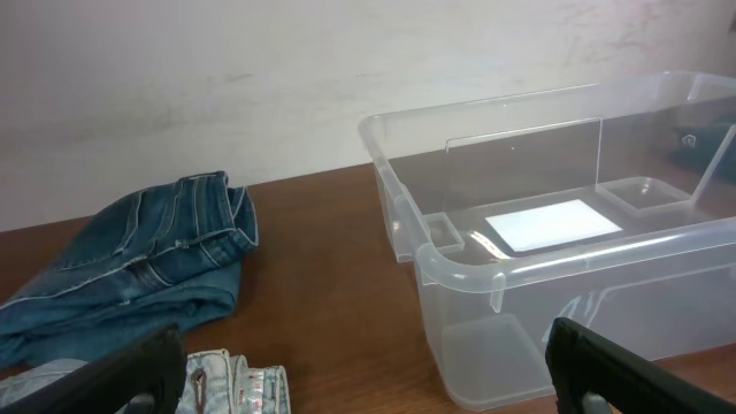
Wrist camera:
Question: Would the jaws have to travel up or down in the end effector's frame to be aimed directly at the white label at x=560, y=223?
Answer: The gripper should go down.

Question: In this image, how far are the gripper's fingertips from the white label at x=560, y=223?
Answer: That's about 39.1 centimeters.

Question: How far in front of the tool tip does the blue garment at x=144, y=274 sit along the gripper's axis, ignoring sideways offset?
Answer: About 20.2 centimeters along the axis.

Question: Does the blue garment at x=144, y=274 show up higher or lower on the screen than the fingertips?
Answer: The blue garment at x=144, y=274 is higher in the shot.

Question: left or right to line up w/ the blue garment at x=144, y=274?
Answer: From what I can see, left.

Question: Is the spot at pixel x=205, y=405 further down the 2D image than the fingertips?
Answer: Yes.

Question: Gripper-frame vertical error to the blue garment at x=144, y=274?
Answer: You'd move 12.9 centimeters down.

